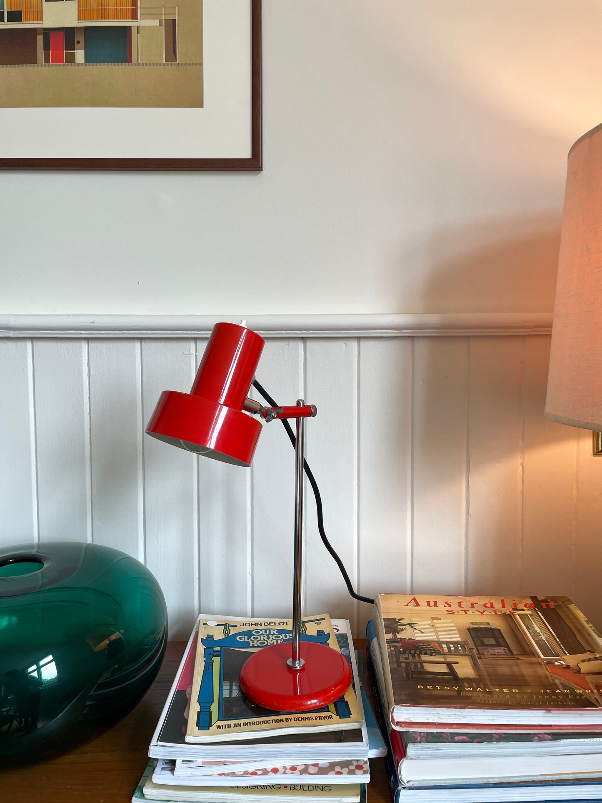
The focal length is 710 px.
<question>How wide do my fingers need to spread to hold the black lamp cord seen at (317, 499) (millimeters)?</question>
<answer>6 mm</answer>
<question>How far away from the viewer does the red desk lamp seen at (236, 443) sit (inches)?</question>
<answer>26.1 in</answer>
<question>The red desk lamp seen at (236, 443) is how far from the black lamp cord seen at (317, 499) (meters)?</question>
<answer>0.227 m</answer>
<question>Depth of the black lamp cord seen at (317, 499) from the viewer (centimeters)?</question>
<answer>86.0 cm</answer>
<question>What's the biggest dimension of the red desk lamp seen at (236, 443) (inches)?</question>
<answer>15.2 in</answer>
